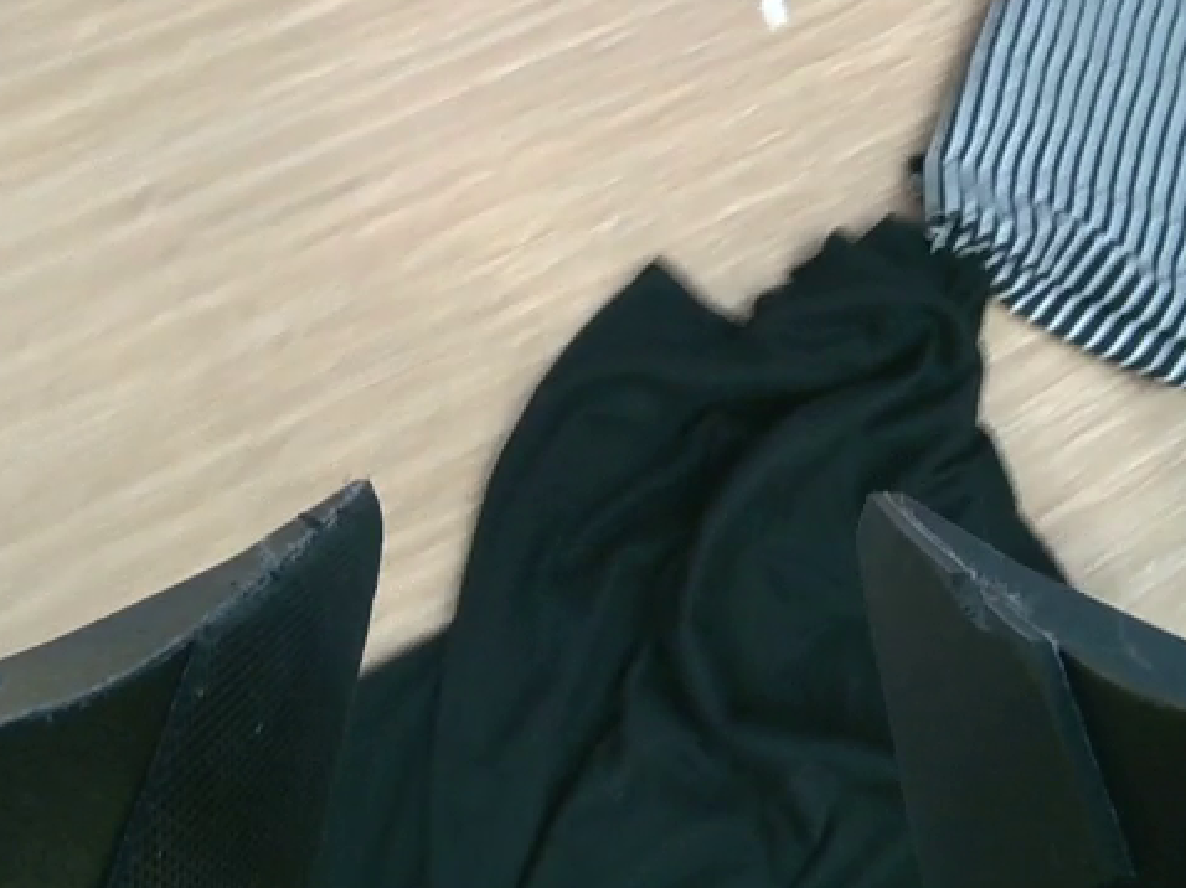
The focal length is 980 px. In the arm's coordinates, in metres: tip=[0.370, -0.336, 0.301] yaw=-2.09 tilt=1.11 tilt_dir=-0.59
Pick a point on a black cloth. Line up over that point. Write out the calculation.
Black cloth: at (628, 775)
Spot straight below the gripper: (543, 575)
Gap right in the picture ≈ 0.036 m
Gap up in the picture ≈ -0.082 m
Picture right, in the arm's axes = (cos(yaw), sin(yaw)) = (cos(-2.09), sin(-2.09)) = (-0.496, -0.868)
Picture up, in the arm's axes = (-sin(yaw), cos(yaw)) = (0.868, -0.496)
Move = gap right × picture right + gap up × picture up = 0.036 × (-0.496, -0.868) + (-0.082) × (0.868, -0.496) = (-0.089, 0.009) m
Target = tip + move = (0.370, -0.336) + (-0.089, 0.009) = (0.281, -0.327) m
Distance to move = √((-0.089)² + 0.009²) = 0.089 m
Lined up before the move (within 0.02 m)? 0.089 ≥ 0.02, so no
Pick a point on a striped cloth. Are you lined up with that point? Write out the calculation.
Striped cloth: at (1130, 147)
Spot straight below the gripper: (543, 575)
Gap right in the picture ≈ 0.276 m
Gap up in the picture ≈ 0.203 m
Picture right, in the arm's axes = (cos(yaw), sin(yaw)) = (cos(-2.09), sin(-2.09)) = (-0.496, -0.868)
Picture up, in the arm's axes = (-sin(yaw), cos(yaw)) = (0.868, -0.496)
Move = gap right × picture right + gap up × picture up = 0.276 × (-0.496, -0.868) + 0.203 × (0.868, -0.496) = (0.039, -0.340) m
Target = tip + move = (0.370, -0.336) + (0.039, -0.340) = (0.409, -0.676) m
Distance to move = √(0.039² + (-0.340)²) = 0.342 m
Lined up (within 0.02 m)? 0.342 ≥ 0.02, so no
